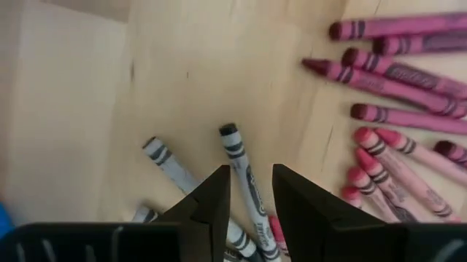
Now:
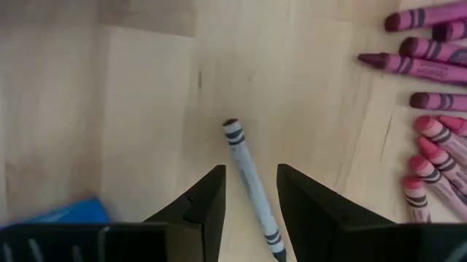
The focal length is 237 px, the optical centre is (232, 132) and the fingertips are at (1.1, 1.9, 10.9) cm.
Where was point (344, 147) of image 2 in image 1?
[286, 155]
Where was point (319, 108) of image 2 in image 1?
[261, 112]
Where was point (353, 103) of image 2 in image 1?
[296, 109]
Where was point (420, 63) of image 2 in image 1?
[359, 74]
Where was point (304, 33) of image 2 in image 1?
[249, 31]
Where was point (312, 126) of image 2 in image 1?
[253, 132]
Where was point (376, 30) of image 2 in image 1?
[321, 37]
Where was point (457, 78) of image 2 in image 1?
[393, 92]
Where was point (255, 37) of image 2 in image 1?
[196, 32]
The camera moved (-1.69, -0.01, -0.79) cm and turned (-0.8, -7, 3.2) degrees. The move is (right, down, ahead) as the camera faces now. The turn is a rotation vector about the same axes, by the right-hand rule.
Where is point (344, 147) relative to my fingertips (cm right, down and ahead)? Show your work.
In image 1: (286, 155)
Lens distortion: small
Without the rotation = (286, 155) rotated by (0.8, 7, -3.2) degrees = (319, 148)
Shift in x = 319 − 344 = -25 px
Pixels from centre = 319 − 232 = 87 px
Depth = (focal length × move right − pixels from centre × move ahead) / shift = (237 × (-1.69) − 87 × (-0.79)) / (-25) = (-400.53 − (-68.73)) / (-25) = -331.8 / (-25) = 13.3 cm
Right of the camera = (x − centre x) × depth / focal length = (344 − 232) × 13.3 / 237 = 6.3 cm
Down from the camera = (y − centre y) × depth / focal length = (147 − 132) × 13.3 / 237 = 0.8 cm
Offset = (right, down, depth) − fingertips = (6.3, 0.8, 13.3) − (1.1, 1.9, 10.9) = (5.2, -1.1, 2.4) cm
Between the fingers? no
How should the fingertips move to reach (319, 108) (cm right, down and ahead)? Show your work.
In image 1: (261, 112)
Lens distortion: small
Without the rotation = (261, 112) rotated by (0.8, 7, -3.2) degrees = (290, 106)
Shift in x = 290 − 319 = -29 px
Pixels from centre = 290 − 232 = 58 px
Depth = (focal length × move right − pixels from centre × move ahead) / shift = (237 × (-1.69) − 58 × (-0.79)) / (-29) = (-400.53 − (-45.82)) / (-29) = -354.71 / (-29) = 12.2 cm
Right of the camera = (x − centre x) × depth / focal length = (319 − 232) × 12.2 / 237 = 4.5 cm
Down from the camera = (y − centre y) × depth / focal length = (108 − 132) × 12.2 / 237 = -1.2 cm
Offset = (right, down, depth) − fingertips = (4.5, -1.2, 12.2) − (1.1, 1.9, 10.9) = (3.4, -3.1, 1.3) cm
Between the fingers? no
